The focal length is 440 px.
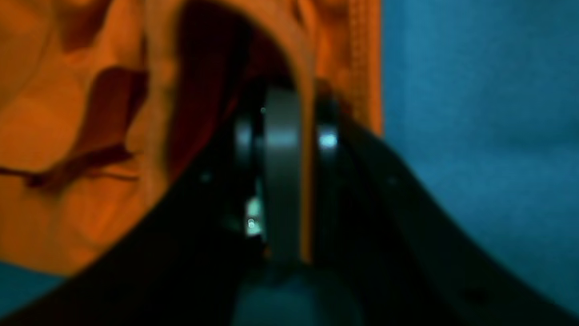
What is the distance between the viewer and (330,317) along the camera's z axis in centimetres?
13.0

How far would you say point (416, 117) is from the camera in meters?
0.122

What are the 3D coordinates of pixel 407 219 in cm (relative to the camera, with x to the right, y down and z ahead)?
(1.9, 0.9, 7.1)

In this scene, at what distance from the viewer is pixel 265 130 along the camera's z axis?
9.2 centimetres

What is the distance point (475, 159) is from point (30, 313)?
0.101 metres

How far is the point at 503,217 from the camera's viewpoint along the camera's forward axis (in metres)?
0.111

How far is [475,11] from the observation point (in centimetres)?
11.2

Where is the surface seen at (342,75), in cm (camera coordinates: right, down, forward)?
(1.5, -2.4, 11.9)

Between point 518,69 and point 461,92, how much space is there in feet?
0.048

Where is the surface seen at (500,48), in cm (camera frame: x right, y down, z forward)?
(5.4, -2.9, 11.0)

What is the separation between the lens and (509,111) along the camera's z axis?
0.109 metres

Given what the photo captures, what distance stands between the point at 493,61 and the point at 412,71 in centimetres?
2.1

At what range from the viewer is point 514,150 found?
0.358 feet

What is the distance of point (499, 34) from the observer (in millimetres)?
110

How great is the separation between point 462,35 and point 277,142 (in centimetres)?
6.1

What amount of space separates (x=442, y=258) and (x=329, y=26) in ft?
0.252

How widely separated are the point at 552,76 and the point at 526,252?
44 millimetres

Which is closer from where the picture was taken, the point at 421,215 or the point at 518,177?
the point at 421,215

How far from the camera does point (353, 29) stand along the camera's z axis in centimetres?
11.7
